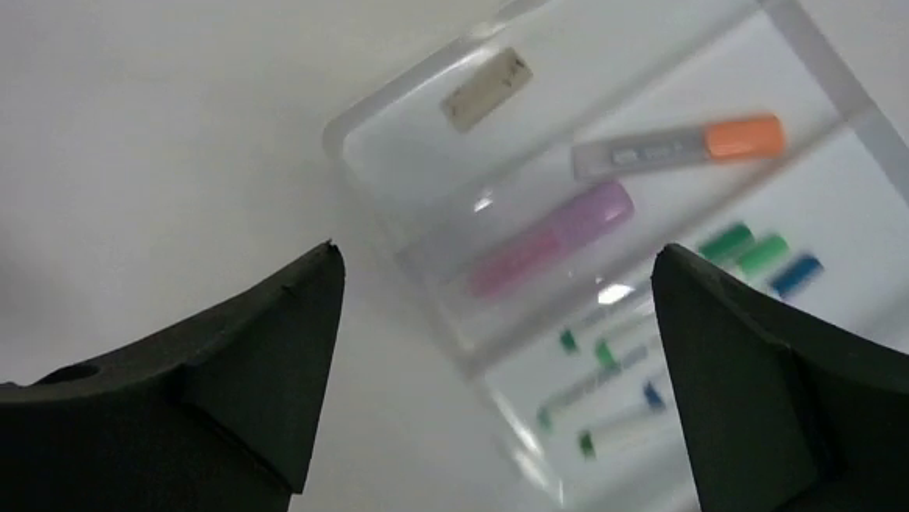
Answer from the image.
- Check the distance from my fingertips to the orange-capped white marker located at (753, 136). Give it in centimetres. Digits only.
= 24.9
